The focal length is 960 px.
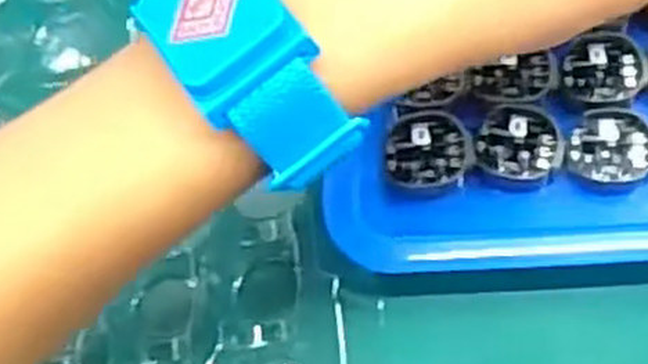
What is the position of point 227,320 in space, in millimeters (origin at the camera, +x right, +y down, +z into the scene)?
(-28, 42, 309)

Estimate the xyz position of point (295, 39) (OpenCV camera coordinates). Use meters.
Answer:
(-0.006, -0.029, 0.199)

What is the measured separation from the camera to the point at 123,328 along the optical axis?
312mm

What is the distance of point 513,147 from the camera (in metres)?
0.303

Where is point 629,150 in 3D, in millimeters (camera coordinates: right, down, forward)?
(98, -10, 298)

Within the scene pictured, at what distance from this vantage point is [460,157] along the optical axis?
1.000ft

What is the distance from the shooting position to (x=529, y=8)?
216mm

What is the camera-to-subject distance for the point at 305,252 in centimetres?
29.3

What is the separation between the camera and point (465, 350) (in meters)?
0.294

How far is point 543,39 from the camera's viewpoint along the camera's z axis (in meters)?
0.225

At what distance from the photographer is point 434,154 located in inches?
12.06

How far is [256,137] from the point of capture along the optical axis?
0.667ft
